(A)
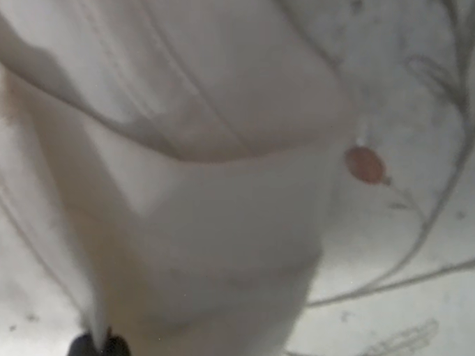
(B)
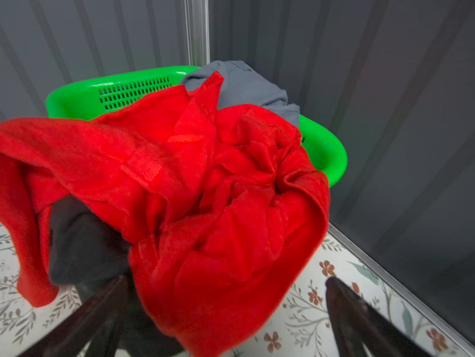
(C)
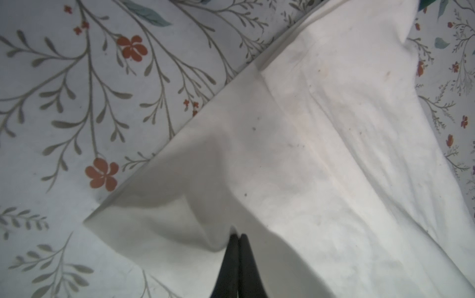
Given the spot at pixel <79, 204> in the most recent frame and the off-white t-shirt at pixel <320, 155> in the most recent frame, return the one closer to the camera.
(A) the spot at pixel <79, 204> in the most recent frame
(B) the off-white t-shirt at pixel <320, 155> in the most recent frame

A

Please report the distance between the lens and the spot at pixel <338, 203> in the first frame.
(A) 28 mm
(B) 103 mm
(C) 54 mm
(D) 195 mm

B

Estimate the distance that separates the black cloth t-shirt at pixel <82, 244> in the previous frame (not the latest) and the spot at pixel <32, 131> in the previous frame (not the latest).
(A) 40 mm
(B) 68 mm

B

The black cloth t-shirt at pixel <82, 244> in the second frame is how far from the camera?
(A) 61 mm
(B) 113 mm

B

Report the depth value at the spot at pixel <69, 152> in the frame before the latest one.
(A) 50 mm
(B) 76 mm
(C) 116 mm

C

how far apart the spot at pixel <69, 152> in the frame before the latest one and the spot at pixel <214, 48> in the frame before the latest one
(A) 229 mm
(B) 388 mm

B

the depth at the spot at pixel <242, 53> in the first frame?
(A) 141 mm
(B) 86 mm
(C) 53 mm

B

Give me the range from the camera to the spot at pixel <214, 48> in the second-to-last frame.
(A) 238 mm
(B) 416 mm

B

